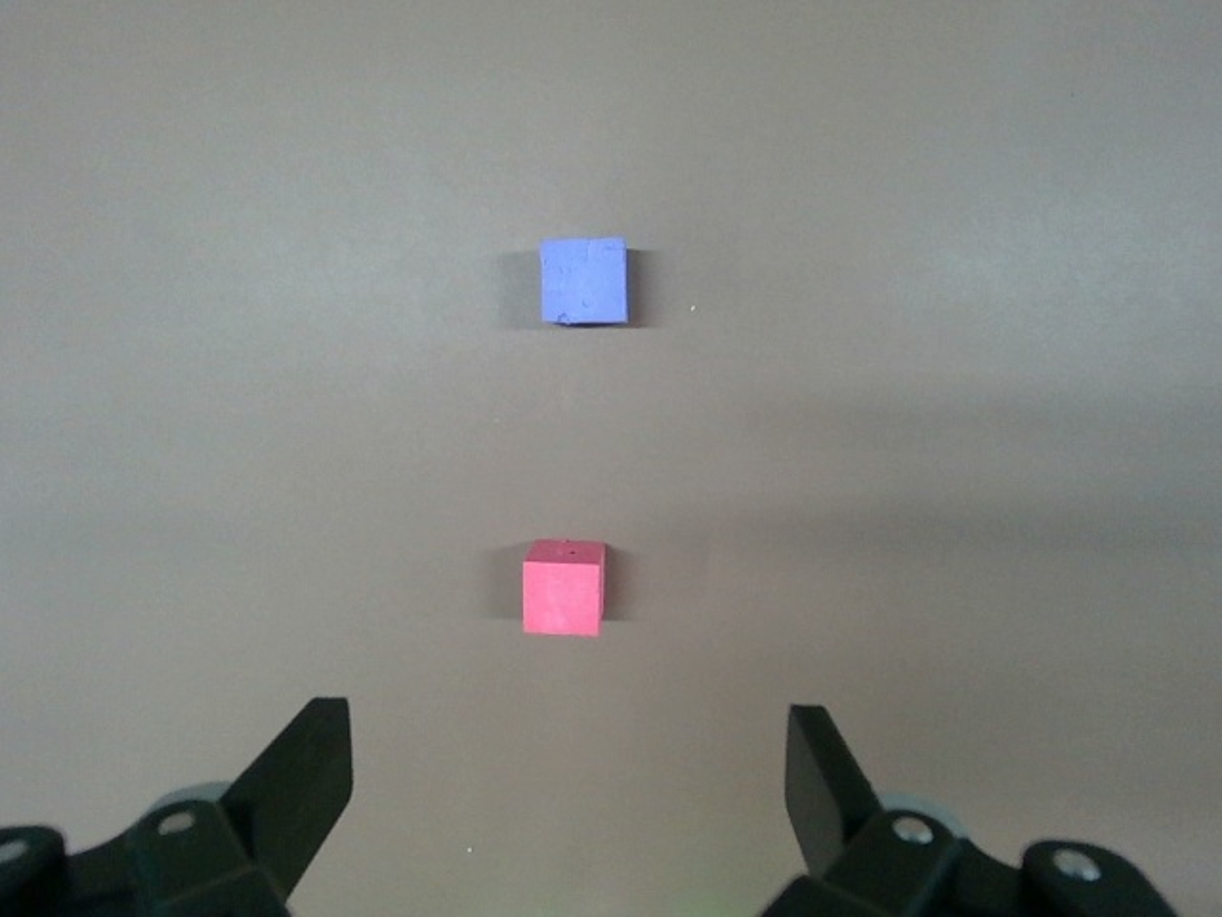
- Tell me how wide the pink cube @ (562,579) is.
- 61 mm.
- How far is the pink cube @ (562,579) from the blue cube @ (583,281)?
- 227 mm.
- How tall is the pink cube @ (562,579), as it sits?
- 57 mm.
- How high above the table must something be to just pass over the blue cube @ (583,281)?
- 58 mm.
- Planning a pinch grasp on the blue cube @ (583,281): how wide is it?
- 61 mm.
